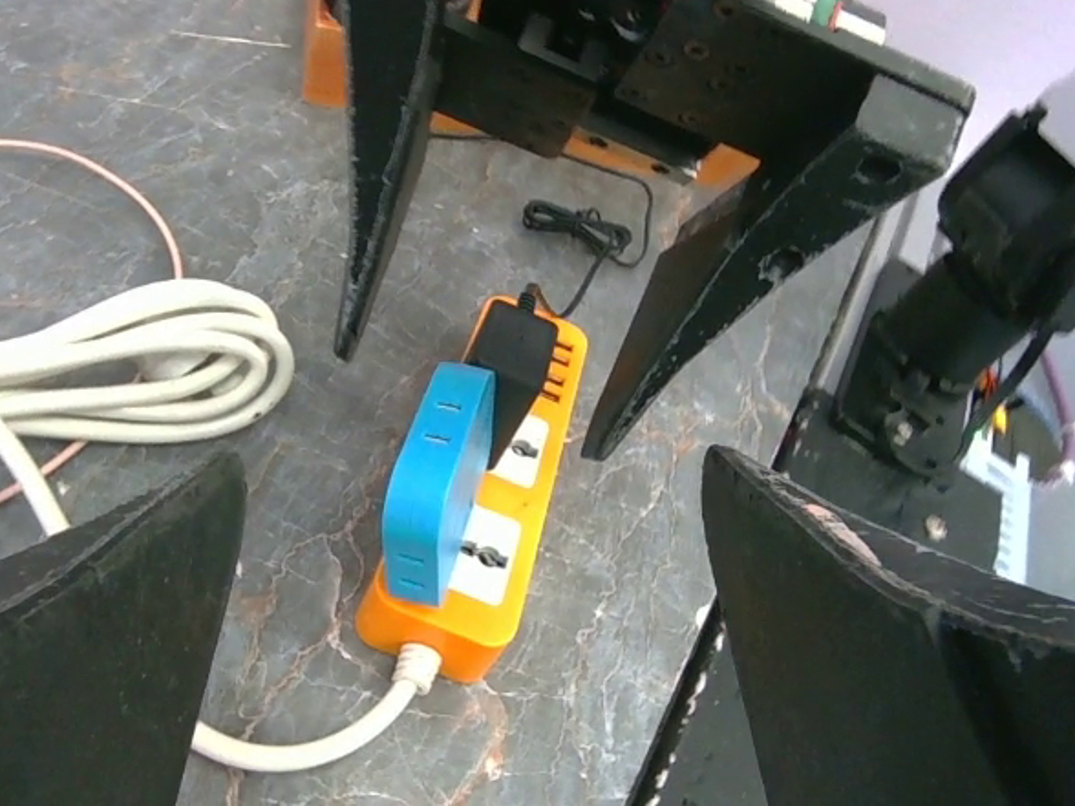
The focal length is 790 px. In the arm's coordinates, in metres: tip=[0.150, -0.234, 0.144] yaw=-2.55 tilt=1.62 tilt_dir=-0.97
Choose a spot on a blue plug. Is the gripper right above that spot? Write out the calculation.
Blue plug: pixel (443, 457)
Spot straight below the gripper: (336, 717)
Gap right in the picture ≈ 0.008 m
Gap up in the picture ≈ 0.040 m
Picture right, in the arm's axes = (cos(yaw), sin(yaw)) = (cos(-2.55), sin(-2.55)) = (-0.830, -0.558)
Picture up, in the arm's axes = (-sin(yaw), cos(yaw)) = (0.558, -0.830)
Move = gap right · picture right + gap up · picture up = 0.008 · (-0.830, -0.558) + 0.040 · (0.558, -0.830) = (0.016, -0.038) m
Goal = tip + move = (0.150, -0.234) + (0.016, -0.038) = (0.166, -0.272) m
Length of the move = √(0.016² + (-0.038)²) = 0.041 m
Lined up (within 0.02 m)? 0.041 ≥ 0.02, so no
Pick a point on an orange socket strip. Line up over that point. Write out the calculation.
Orange socket strip: pixel (465, 627)
Spot straight below the gripper: (336, 717)
Gap right in the picture ≈ 0.031 m
Gap up in the picture ≈ 0.020 m
Picture right, in the arm's axes = (cos(yaw), sin(yaw)) = (cos(-2.55), sin(-2.55)) = (-0.830, -0.558)
Picture up, in the arm's axes = (-sin(yaw), cos(yaw)) = (0.558, -0.830)
Move = gap right · picture right + gap up · picture up = 0.031 · (-0.830, -0.558) + 0.020 · (0.558, -0.830) = (-0.015, -0.034) m
Goal = tip + move = (0.150, -0.234) + (-0.015, -0.034) = (0.135, -0.268) m
Length of the move = √((-0.015)² + (-0.034)²) = 0.037 m
Lined up already (within 0.02 m)? 0.037 ≥ 0.02, so no
